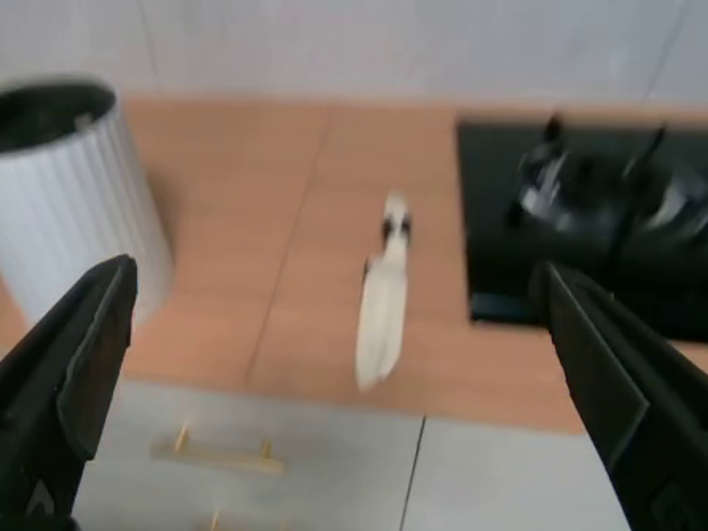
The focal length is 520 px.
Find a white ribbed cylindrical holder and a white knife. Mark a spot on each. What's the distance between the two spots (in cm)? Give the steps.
White ribbed cylindrical holder: pixel (56, 195), depth ≈ 37.9 cm
White knife: pixel (385, 308), depth ≈ 49.9 cm
Gap in the image plane ≈ 27.6 cm
Depth gap = 49.9 − 37.9 = 12.0 cm
Total distance = √(gap in the image plane² + depth gap²) = √(27.6² + 12.0²) = 30.1 cm
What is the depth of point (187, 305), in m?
0.53
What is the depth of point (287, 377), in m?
0.47
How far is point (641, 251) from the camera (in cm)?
55.6
